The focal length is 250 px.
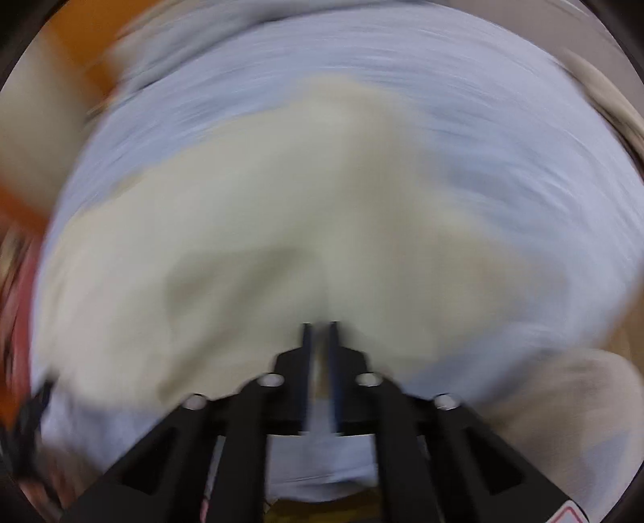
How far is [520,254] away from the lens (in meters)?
0.130

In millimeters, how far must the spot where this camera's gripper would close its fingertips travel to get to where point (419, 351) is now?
53

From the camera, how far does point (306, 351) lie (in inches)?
3.98

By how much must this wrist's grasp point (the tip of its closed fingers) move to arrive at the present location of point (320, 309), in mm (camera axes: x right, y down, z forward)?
(-3, -14, 13)

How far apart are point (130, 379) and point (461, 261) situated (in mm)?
264

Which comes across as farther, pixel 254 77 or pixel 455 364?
pixel 254 77

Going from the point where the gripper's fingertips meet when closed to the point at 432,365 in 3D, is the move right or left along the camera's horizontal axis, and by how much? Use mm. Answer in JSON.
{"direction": "right", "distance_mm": 59}

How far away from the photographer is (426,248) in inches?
5.72

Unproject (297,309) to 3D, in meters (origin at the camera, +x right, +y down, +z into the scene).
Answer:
(-0.015, 0.023, 0.145)

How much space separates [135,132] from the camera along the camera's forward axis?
14.14 inches

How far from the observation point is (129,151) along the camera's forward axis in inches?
12.66

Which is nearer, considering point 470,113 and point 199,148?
point 470,113

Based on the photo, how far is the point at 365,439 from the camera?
0.370 feet

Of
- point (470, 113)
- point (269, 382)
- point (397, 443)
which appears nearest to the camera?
point (397, 443)

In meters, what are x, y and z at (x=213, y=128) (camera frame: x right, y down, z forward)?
(-0.140, -0.182, 0.258)

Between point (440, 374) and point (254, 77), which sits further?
point (254, 77)

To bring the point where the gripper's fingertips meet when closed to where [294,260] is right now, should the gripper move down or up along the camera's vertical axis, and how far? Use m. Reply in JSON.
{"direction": "up", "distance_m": 0.043}

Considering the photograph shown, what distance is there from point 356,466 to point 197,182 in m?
0.249

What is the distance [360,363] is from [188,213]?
7.03 inches

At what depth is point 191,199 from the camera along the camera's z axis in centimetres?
19.0

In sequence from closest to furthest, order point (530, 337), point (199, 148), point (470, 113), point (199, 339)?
point (530, 337) < point (199, 339) < point (470, 113) < point (199, 148)

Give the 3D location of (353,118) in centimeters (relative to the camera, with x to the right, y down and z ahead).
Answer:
(2.8, -14.0, 19.7)

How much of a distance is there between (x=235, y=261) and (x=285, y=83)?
272 mm

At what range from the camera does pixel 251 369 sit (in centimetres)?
13.7

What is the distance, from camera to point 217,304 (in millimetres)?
153

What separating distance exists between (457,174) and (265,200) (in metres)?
0.147

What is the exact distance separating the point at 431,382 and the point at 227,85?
1.578 feet
